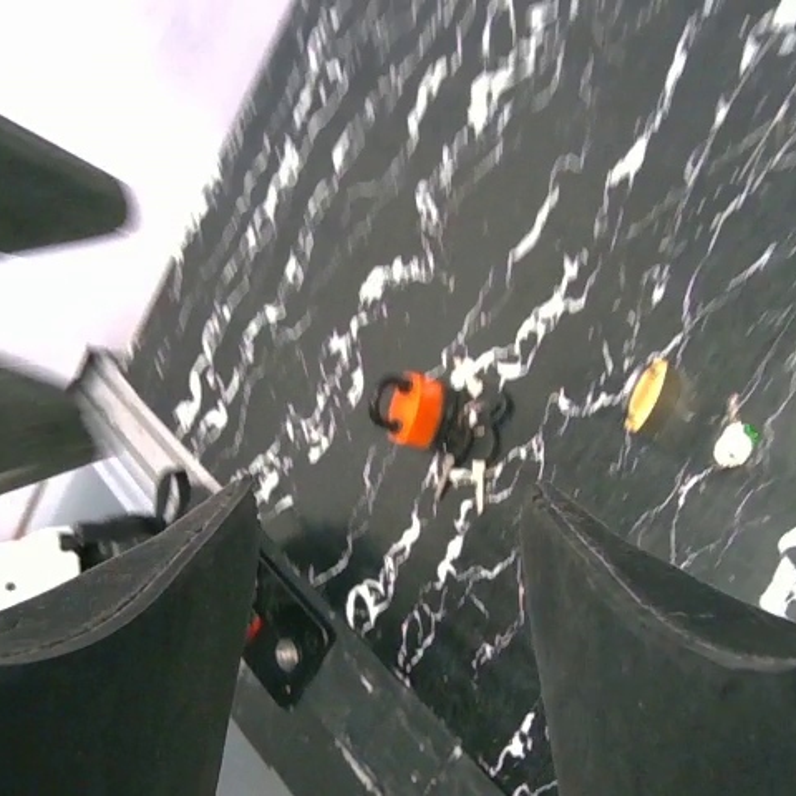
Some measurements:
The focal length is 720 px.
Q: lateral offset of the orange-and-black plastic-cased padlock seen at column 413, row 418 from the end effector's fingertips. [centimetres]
2.0 centimetres to the right
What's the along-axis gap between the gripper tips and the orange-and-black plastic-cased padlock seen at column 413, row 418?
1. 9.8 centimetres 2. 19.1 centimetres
2. 19.1 centimetres
